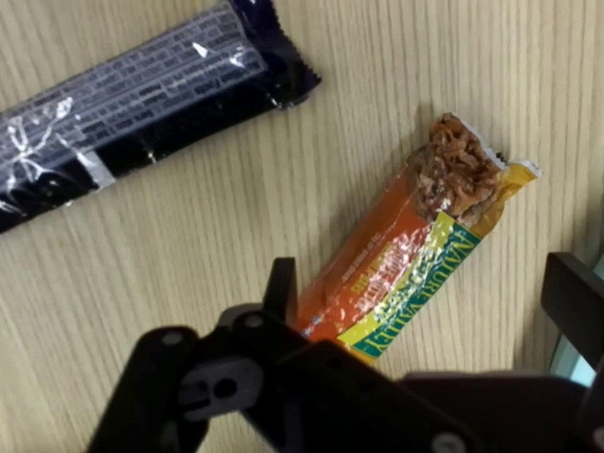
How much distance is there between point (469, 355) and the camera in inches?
8.67

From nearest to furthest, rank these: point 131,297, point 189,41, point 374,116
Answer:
point 189,41, point 374,116, point 131,297

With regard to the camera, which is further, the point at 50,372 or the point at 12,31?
the point at 50,372

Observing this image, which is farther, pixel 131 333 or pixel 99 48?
pixel 131 333

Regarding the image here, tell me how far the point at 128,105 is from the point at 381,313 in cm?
11.7

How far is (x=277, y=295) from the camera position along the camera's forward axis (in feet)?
0.432

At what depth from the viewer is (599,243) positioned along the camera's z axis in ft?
0.661

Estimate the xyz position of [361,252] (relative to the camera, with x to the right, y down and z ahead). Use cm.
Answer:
(2.3, 1.0, 17.6)

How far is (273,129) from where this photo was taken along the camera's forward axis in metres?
0.180

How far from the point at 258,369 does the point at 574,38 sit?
0.556ft

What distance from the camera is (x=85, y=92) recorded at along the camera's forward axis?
0.518 feet

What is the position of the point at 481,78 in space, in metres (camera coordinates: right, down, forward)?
(0.070, -0.058, 0.176)

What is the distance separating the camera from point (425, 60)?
0.173m

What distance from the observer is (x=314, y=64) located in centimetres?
17.3

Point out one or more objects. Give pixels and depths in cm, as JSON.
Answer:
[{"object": "dark wrapped bar", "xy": [97, 119], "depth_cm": 16.0}]

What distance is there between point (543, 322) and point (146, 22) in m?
0.213

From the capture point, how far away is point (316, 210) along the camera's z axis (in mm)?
192

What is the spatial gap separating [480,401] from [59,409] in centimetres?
20.2
